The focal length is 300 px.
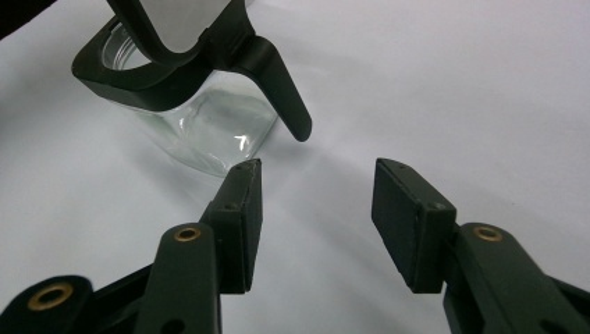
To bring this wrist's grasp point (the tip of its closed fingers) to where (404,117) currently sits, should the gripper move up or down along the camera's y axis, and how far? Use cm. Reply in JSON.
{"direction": "up", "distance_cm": 3.6}

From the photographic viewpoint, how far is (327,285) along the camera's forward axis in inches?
5.62

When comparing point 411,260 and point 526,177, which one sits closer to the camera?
point 411,260

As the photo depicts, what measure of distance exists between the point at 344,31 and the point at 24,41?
41.6 cm

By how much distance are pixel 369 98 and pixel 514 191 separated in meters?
0.094

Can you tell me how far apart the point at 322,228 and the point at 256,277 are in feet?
0.136

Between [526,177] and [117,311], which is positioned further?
[526,177]

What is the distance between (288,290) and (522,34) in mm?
207

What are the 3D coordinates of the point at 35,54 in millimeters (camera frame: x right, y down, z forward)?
(-307, -132, 356)

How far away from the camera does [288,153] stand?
7.40 inches

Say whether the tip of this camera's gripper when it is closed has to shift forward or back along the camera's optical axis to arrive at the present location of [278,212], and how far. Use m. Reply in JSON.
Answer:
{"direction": "forward", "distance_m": 0.057}

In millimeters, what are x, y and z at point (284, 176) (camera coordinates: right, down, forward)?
(-6, 6, 181)

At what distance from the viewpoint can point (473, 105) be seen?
0.171 m

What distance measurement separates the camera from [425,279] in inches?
3.01

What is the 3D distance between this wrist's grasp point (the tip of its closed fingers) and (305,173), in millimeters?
65

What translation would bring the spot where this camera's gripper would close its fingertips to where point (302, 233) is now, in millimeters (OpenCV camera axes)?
(-4, 28, 47)

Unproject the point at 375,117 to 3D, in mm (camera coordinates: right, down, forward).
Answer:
(49, -30, 185)

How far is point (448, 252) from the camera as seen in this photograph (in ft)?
0.234

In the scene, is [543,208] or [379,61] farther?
[379,61]

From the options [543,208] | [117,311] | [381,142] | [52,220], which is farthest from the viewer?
[52,220]

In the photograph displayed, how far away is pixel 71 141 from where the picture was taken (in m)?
0.253

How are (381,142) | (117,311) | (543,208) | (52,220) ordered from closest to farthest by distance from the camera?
(117,311) → (543,208) → (381,142) → (52,220)

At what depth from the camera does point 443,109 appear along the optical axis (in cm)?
17.5

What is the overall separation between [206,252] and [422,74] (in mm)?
181

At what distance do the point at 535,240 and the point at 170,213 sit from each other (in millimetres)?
191

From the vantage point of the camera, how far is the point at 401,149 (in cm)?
16.9

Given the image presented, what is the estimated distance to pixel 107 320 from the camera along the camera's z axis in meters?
0.058
